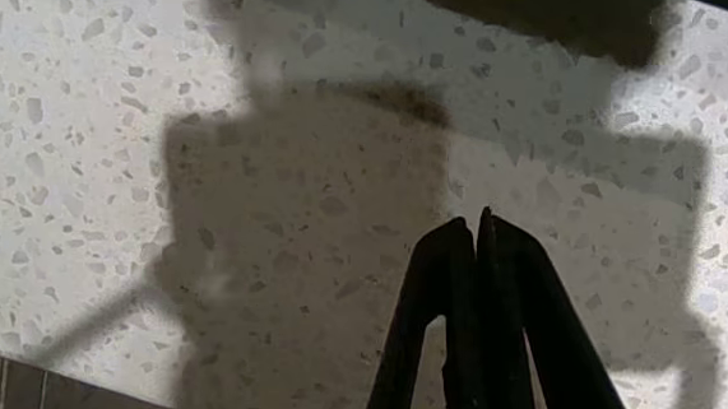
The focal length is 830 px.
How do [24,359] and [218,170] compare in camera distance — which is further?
[24,359]

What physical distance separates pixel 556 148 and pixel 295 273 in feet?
0.22

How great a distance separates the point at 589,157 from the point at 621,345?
0.05m

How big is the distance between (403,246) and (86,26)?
0.273 feet

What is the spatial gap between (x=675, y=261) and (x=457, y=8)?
0.07 meters

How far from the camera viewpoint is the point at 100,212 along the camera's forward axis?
0.20m

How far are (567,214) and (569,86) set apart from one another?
0.092 ft

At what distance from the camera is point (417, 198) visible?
186 millimetres

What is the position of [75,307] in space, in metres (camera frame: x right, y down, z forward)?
(-0.070, 0.026, 0.206)

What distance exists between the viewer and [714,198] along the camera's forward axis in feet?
0.58

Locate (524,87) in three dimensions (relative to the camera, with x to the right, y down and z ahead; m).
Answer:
(0.034, -0.024, 0.175)

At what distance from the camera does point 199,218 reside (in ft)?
0.64

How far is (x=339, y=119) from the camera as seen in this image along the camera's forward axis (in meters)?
0.18

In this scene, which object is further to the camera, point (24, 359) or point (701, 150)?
point (24, 359)

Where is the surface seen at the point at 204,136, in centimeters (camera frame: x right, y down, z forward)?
(-3.5, -1.4, 18.9)

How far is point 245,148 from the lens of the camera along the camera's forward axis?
0.19 metres

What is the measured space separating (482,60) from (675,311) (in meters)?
0.07

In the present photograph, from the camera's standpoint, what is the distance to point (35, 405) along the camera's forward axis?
61.2 centimetres

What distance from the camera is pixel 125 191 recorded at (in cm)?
19.5

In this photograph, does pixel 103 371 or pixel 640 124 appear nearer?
pixel 640 124

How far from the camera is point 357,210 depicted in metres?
0.19
